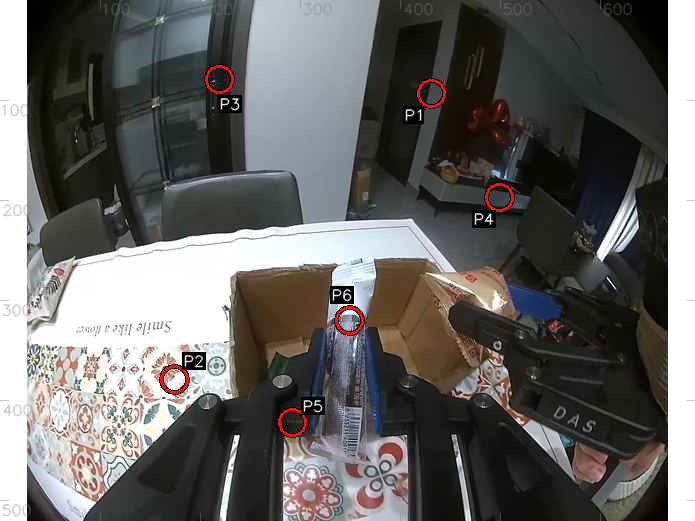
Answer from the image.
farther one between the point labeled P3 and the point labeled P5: the point labeled P3
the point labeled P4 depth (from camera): 231.6 cm
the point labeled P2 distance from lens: 27.4 cm
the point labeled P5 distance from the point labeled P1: 279.9 cm
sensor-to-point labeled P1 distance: 192.8 cm
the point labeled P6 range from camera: 12.0 cm
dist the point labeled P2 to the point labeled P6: 32.4 cm
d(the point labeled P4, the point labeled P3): 281.6 cm
